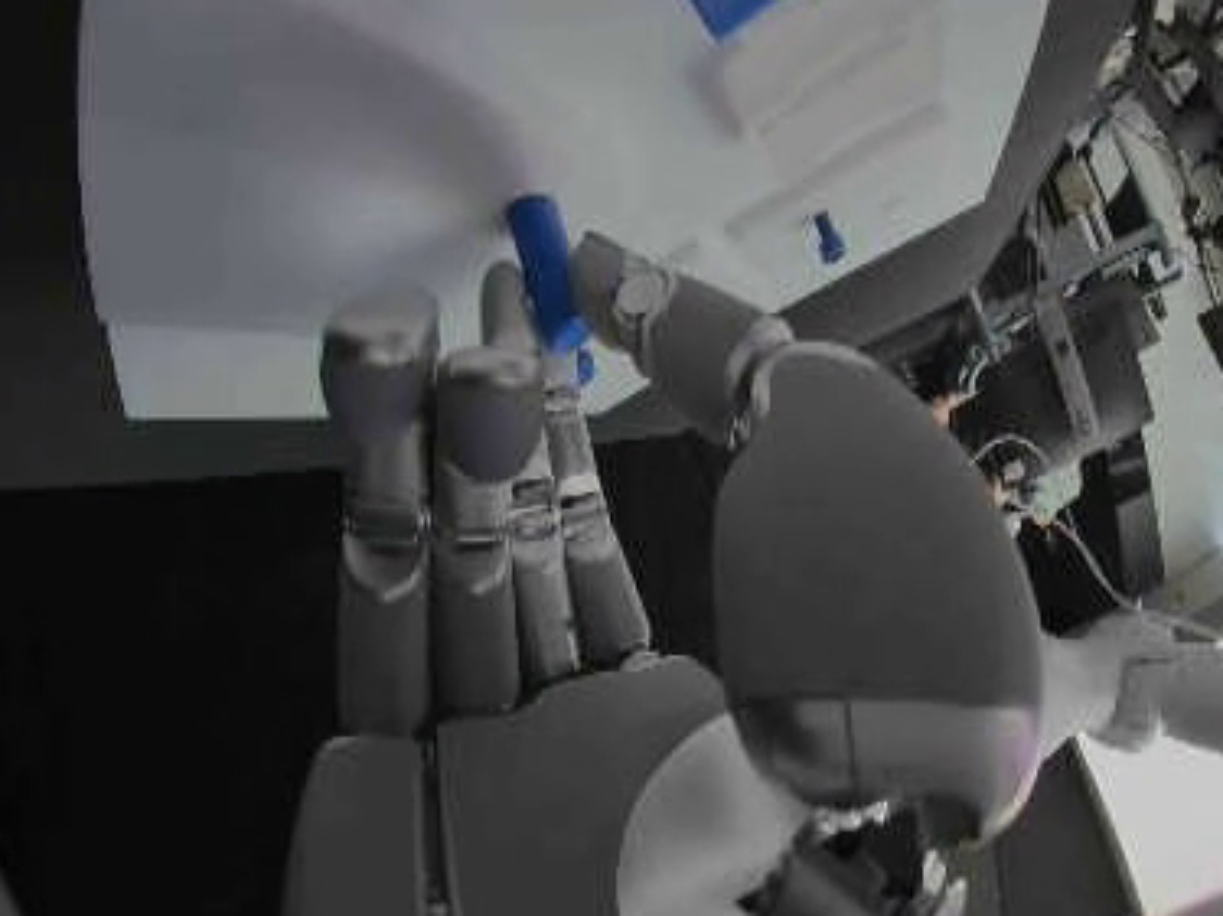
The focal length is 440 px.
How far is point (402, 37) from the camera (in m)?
0.082
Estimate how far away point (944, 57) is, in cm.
13.2
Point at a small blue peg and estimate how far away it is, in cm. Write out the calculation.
Pixel: (546, 252)
Endpoints: (530, 198), (563, 354)
Size in the image = √((563 - 530)² + (354 - 198)²) = 159 px
True size ≈ 4.6 cm
Depth = focal length × true size / size in the image = 440 × 4.6 / 159 = 12.7 cm
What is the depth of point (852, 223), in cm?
23.9
